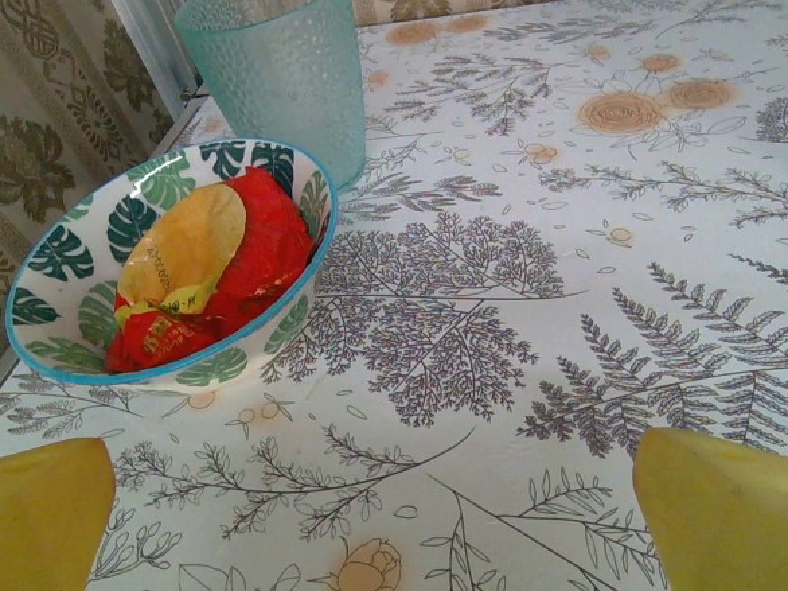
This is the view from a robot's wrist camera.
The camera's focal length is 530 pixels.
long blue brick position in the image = No long blue brick visible.
lateral gap from the jaws to the upright teal dimpled tumbler at x=280, y=61 = 4 cm to the left.
depth at the leaf-patterned bowl at x=69, y=257 = 21 cm.
